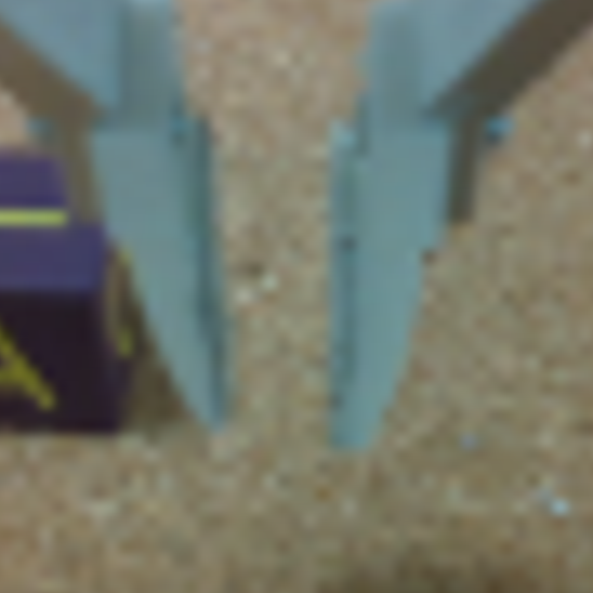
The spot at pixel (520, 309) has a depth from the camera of 26.9cm.
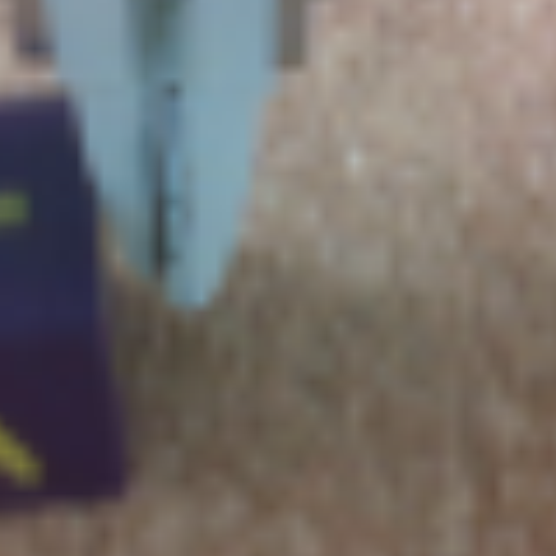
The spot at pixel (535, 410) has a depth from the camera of 18.6cm.
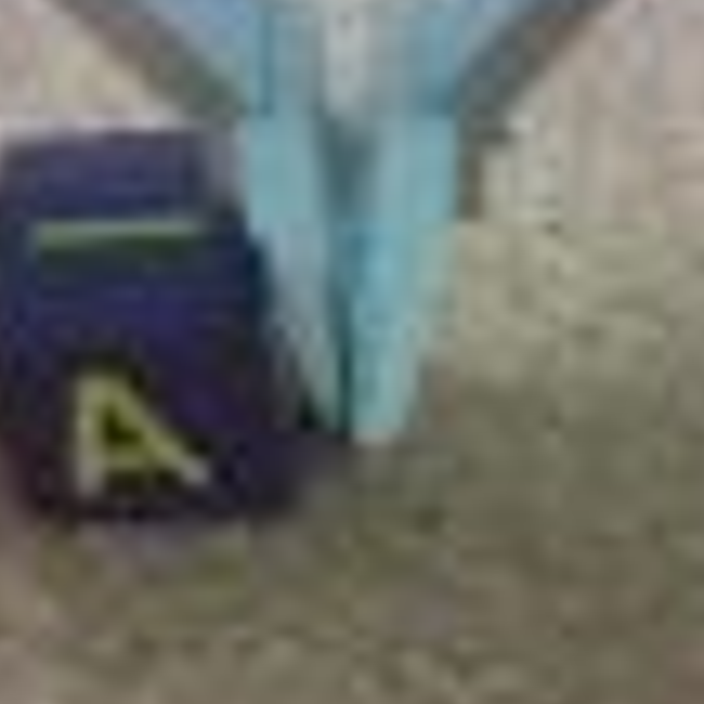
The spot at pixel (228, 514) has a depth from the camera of 17.4cm.
